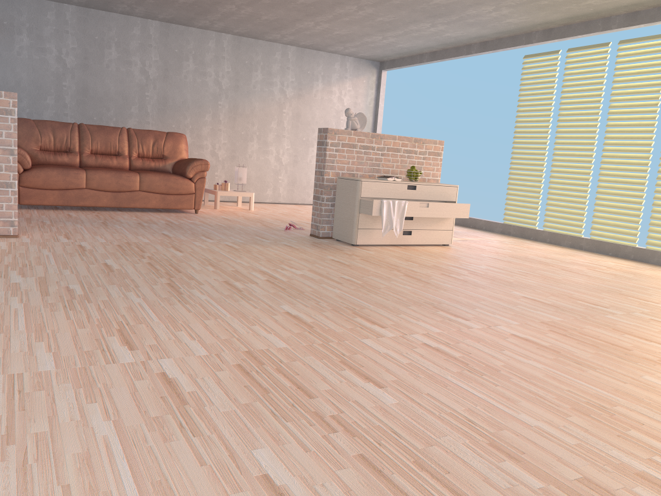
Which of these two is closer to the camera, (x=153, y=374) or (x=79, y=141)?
(x=153, y=374)

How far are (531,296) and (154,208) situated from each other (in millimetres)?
4899

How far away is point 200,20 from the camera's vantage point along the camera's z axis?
7.70 metres

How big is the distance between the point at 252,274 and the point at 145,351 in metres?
1.53

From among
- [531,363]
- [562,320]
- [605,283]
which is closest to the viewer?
[531,363]

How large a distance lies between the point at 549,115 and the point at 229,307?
5293 millimetres

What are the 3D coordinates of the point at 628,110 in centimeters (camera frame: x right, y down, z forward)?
(306, -141, 587)

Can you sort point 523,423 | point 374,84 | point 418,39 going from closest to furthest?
point 523,423
point 418,39
point 374,84

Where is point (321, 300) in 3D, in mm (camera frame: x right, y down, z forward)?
(-47, 285, 3104)

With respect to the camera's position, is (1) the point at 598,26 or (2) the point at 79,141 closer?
(1) the point at 598,26

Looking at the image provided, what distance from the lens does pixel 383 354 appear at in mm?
2303

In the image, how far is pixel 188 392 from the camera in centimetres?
179

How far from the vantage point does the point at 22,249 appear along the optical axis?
3.85 meters

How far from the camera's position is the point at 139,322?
8.08 ft

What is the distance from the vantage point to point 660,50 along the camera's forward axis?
18.3 feet

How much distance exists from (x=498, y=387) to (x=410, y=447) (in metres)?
0.62

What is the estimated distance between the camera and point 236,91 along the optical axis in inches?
339

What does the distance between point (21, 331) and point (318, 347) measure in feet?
3.81

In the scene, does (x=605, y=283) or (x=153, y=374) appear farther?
(x=605, y=283)

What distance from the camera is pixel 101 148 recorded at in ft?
22.5

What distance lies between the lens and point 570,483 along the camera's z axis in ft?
4.71

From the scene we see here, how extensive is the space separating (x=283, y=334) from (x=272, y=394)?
633 mm

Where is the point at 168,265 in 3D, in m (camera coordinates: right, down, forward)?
(-1.05, 0.11, 3.70)
